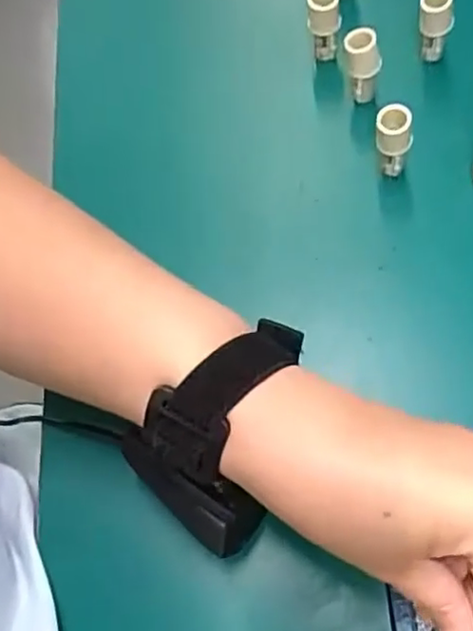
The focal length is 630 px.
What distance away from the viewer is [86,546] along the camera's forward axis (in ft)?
1.104

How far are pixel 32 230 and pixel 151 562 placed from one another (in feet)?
0.588

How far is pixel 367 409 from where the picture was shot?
24.6cm

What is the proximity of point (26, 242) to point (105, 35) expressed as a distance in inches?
42.65

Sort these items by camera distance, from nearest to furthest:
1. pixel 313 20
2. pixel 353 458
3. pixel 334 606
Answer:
pixel 353 458 → pixel 334 606 → pixel 313 20

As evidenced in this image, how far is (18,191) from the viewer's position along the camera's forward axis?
0.286m

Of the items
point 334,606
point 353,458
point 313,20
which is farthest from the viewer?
point 313,20

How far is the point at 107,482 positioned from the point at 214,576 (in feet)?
0.249

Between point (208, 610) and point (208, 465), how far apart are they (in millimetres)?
126

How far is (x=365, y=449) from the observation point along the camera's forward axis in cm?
22.7

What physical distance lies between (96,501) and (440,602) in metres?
0.188

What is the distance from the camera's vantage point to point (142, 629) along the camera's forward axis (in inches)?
12.94

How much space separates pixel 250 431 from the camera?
0.767ft

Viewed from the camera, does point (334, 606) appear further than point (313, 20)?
No

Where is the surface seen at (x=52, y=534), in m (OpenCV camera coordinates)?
(-0.098, 0.120, 0.339)

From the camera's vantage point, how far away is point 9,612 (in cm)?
29.4

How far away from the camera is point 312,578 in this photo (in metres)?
0.315

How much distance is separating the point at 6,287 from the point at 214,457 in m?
0.112

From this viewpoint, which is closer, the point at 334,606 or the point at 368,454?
the point at 368,454

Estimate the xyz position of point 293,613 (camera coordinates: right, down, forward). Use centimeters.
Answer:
(3.0, 15.9, 31.6)

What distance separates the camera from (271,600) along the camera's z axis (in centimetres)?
31.9

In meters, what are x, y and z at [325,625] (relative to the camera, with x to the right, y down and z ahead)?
(0.046, 0.164, 0.311)
